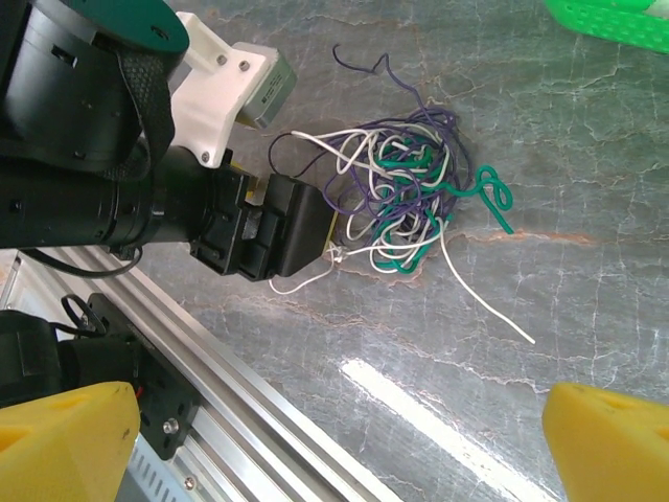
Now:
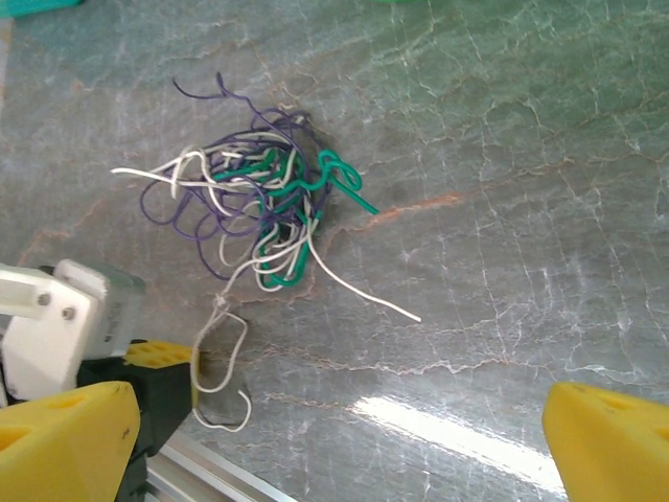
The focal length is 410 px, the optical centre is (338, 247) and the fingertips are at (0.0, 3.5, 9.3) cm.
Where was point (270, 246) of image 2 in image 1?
[393, 232]
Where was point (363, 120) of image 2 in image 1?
[513, 140]
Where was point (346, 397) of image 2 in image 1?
[423, 383]
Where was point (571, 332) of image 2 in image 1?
[665, 392]
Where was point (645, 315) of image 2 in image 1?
out of view
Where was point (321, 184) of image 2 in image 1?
[470, 193]
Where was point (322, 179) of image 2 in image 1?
[474, 190]
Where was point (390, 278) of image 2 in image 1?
[498, 293]
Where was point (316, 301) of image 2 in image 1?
[417, 291]
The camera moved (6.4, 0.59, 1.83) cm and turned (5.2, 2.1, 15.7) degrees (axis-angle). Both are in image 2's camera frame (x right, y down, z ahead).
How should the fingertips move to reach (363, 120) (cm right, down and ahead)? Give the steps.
Same point in image 1: (513, 140)
Lens distortion: small
With the camera's turn undone = (513, 140) rotated by (-5.2, -2.1, -15.7) degrees = (463, 140)
Parallax in x = 463 - 363 = 100 px
Pixels from centre = 463 - 338 = 125 px
Depth = (focal length * move right - pixels from centre * move ahead) / parallax = (410 * 6.4 - 125 * 1.83) / 100 = (2624 - 228.75) / 100 = 2395.25 / 100 = 24.0 cm
Right of the camera = (x - centre x) * depth / focal length = (363 - 338) * 24.0 / 410 = 1.5 cm
Down from the camera = (y - centre y) * depth / focal length = (120 - 247) * 24.0 / 410 = -7.4 cm
Offset = (right, down, depth) - fingertips = (1.5, -7.4, 24.0) - (0.0, 3.5, 9.3) = (1.5, -10.9, 14.7) cm
If I closed now, would that point be between the fingertips? no
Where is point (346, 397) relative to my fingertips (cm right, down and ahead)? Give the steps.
Same point in image 1: (423, 383)
Lens distortion: small
With the camera's turn undone = (423, 383) rotated by (-5.2, -2.1, -15.7) degrees = (450, 397)
Parallax in x = 450 - 346 = 104 px
Pixels from centre = 450 - 338 = 112 px
Depth = (focal length * move right - pixels from centre * move ahead) / parallax = (410 * 6.4 - 112 * 1.83) / 104 = (2624 - 204.96) / 104 = 2419.04 / 104 = 23.3 cm
Right of the camera = (x - centre x) * depth / focal length = (346 - 338) * 23.3 / 410 = 0.5 cm
Down from the camera = (y - centre y) * depth / focal length = (397 - 247) * 23.3 / 410 = 8.5 cm
Offset = (right, down, depth) - fingertips = (0.5, 8.5, 23.3) - (0.0, 3.5, 9.3) = (0.5, 5.0, 14.0) cm
If I closed now, would that point be between the fingertips? no
